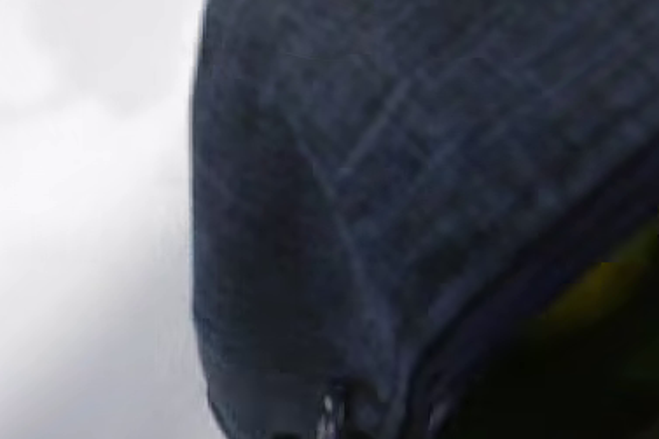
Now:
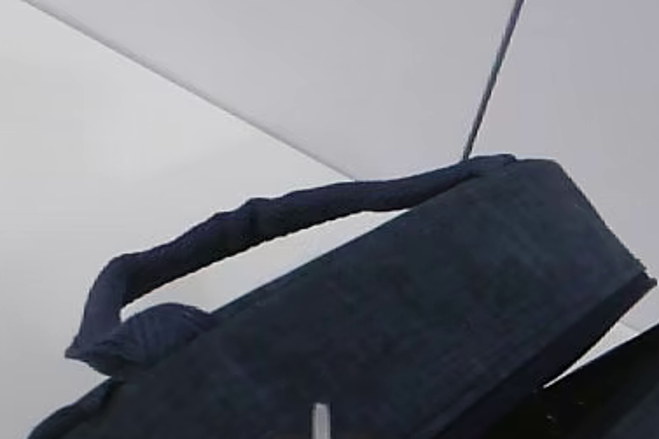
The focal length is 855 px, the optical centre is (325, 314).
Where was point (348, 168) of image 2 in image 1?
out of view
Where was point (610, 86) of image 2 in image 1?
out of view
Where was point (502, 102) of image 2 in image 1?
out of view
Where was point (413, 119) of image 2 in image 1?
out of view
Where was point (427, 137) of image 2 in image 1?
out of view
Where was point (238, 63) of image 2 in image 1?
out of view
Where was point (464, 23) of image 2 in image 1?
out of view
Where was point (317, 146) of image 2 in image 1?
out of view
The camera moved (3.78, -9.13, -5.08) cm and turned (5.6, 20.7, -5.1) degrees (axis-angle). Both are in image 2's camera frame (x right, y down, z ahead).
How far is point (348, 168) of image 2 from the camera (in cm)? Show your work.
In image 1: out of view, so can't triangulate
Depth by eye ≈ 58.9 cm
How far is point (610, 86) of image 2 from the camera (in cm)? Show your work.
In image 1: out of view, so can't triangulate
Depth by eye ≈ 44.7 cm
